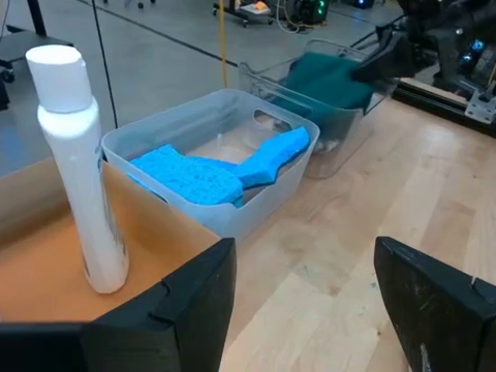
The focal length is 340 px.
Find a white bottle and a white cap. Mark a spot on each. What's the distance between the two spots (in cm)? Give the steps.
White bottle: at (68, 112), depth ≈ 18.1 cm
White cap: at (57, 65), depth ≈ 16.7 cm
Difference in the image plane ≈ 2.0 cm
Depth difference = 18.1 - 16.7 = 1.4 cm
Straight-line distance = √(difference in the image plane² + depth difference²) = √(2.0² + 1.4²) = 2.4 cm
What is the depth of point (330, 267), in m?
0.330
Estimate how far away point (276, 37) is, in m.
4.112
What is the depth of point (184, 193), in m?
0.290
